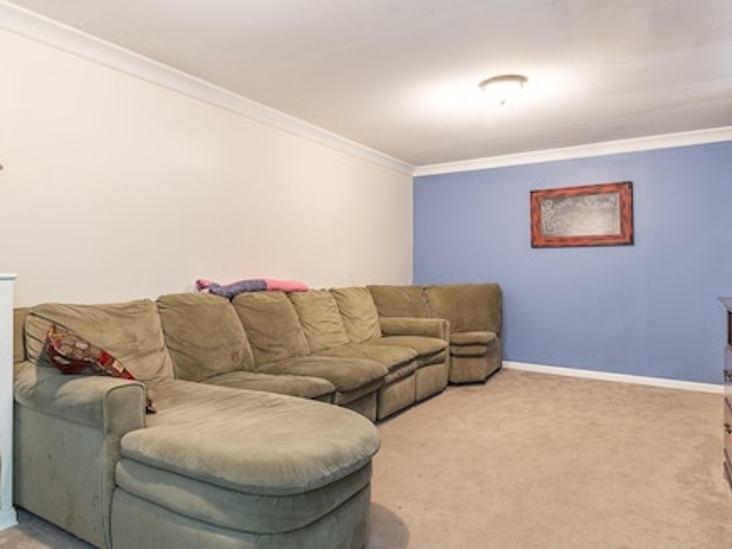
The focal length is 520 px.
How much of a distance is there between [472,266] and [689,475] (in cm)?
335

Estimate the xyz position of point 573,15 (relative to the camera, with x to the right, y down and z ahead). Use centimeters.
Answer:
(97, -124, 274)

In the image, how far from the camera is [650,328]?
513 centimetres

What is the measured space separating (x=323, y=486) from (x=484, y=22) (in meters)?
2.33

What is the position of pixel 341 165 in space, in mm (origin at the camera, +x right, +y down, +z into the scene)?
(-254, -1020, 5000)

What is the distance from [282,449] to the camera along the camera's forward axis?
5.10ft

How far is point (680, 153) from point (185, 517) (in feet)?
16.9

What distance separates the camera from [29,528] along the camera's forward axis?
6.43 ft

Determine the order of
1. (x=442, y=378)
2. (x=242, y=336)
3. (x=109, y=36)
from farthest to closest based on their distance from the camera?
(x=442, y=378), (x=242, y=336), (x=109, y=36)

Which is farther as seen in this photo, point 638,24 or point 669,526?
point 638,24

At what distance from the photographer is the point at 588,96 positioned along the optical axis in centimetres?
394

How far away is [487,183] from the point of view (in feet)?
19.4

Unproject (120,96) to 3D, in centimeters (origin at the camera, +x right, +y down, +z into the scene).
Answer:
(-142, -102, 290)

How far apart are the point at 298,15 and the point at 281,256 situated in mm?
2015

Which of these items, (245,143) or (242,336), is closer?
(242,336)

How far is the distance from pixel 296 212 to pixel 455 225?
230cm

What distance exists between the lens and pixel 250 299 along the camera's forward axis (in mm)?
3482

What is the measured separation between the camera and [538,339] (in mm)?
5624

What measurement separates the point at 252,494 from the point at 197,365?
1499 millimetres

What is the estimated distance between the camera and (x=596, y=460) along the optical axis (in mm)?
3030

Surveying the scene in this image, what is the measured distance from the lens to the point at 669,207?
5091 mm

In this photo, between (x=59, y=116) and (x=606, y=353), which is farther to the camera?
(x=606, y=353)

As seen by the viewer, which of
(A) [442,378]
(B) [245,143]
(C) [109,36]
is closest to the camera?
(C) [109,36]
